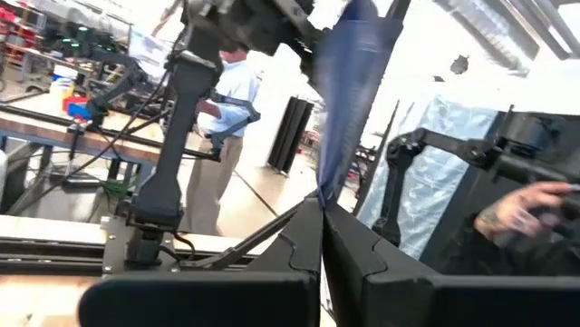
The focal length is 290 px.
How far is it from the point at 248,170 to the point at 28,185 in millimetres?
3311

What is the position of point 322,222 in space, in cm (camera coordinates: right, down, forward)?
(0.9, 1.6, 8.5)

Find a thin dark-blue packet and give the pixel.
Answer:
[349,100]

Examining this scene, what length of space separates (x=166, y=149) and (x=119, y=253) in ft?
0.695

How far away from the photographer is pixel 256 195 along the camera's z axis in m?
4.094

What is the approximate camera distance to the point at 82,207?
6.690ft

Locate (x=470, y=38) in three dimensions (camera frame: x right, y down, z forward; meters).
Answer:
(2.269, -1.618, 3.687)

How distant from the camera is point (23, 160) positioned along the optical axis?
1785 millimetres

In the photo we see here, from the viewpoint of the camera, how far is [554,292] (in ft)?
0.114

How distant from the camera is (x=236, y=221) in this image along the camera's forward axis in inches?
118.37

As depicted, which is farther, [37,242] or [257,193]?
[257,193]

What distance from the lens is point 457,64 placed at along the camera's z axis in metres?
3.849

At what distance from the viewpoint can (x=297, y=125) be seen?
4965 mm

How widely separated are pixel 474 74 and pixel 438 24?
799mm

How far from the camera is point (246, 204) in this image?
3.595 metres

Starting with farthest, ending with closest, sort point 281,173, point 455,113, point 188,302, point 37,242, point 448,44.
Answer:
point 281,173 > point 448,44 > point 455,113 > point 37,242 > point 188,302

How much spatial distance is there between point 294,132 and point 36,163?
349.6 cm

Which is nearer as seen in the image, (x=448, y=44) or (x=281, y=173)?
(x=448, y=44)
